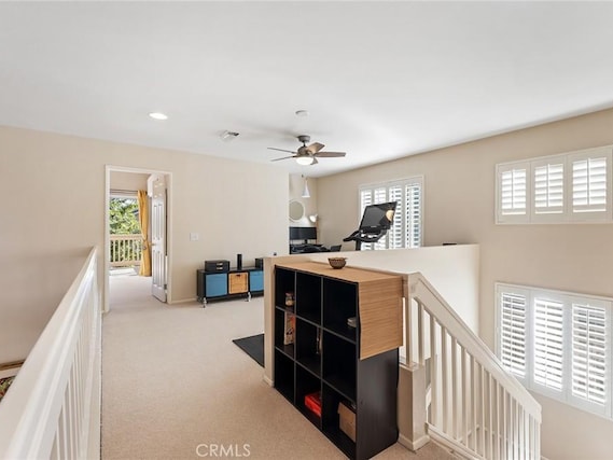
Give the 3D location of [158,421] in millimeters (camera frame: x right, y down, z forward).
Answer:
(-1001, 1306, 2124)

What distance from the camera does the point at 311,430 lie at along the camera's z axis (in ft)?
6.72

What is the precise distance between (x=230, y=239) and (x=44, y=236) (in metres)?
2.51

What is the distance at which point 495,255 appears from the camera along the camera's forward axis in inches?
171

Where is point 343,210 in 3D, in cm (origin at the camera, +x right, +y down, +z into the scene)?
(87, -46, 716)

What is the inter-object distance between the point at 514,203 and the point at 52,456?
496cm

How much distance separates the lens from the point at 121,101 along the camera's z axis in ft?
10.5

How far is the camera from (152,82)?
110 inches

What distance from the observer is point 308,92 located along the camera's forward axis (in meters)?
2.96

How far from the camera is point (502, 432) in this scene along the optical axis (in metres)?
2.51

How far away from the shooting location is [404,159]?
5712 mm

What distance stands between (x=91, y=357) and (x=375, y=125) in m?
3.73

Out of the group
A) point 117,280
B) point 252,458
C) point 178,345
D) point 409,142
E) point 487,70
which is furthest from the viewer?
point 117,280

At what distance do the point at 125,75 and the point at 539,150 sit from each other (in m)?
4.77

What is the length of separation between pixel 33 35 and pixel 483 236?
17.3ft

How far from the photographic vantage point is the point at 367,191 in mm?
6504

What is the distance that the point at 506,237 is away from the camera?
420 cm

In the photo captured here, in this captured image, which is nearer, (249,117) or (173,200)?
(249,117)

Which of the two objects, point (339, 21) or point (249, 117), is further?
point (249, 117)

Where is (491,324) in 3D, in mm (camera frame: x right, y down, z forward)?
(2718, 1388, 4362)

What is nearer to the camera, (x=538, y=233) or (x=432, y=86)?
(x=432, y=86)

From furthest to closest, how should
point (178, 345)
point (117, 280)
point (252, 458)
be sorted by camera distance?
point (117, 280), point (178, 345), point (252, 458)

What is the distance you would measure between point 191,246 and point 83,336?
140 inches
